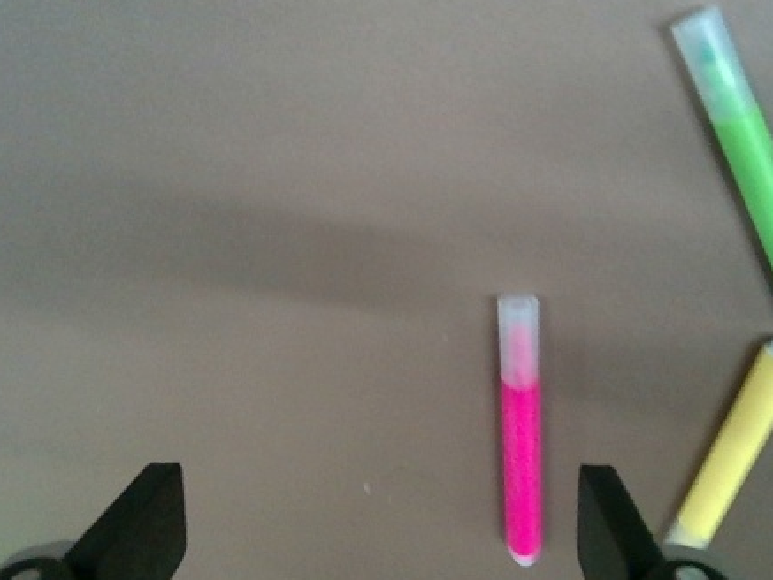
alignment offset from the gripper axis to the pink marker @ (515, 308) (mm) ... right 46, then up 30
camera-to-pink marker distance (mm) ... 268
